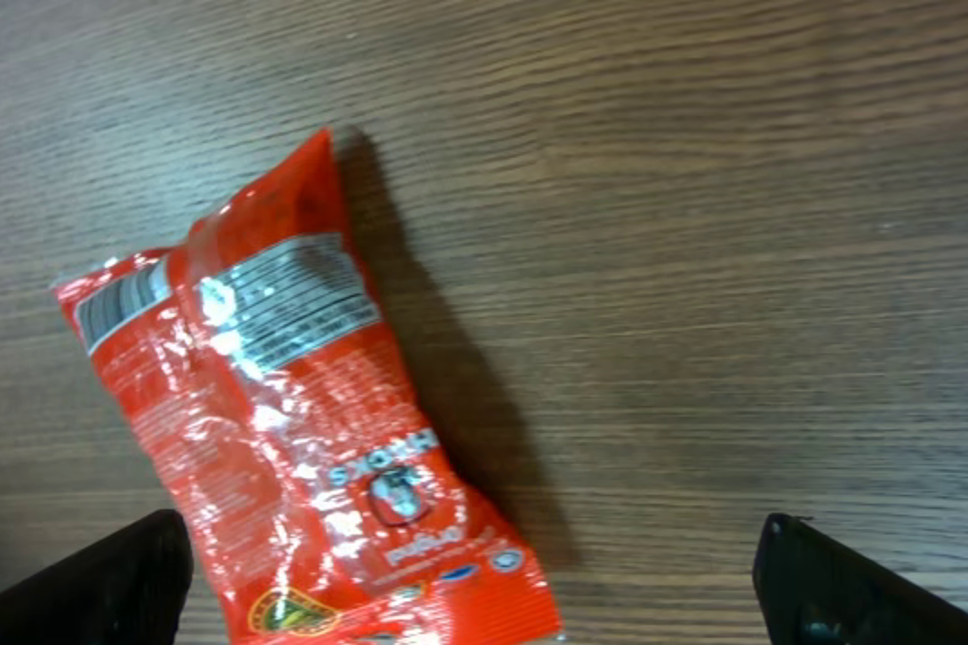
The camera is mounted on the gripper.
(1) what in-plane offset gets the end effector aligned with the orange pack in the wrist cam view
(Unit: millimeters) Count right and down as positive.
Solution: -32, +62
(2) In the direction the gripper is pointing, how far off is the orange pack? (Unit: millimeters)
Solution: 55
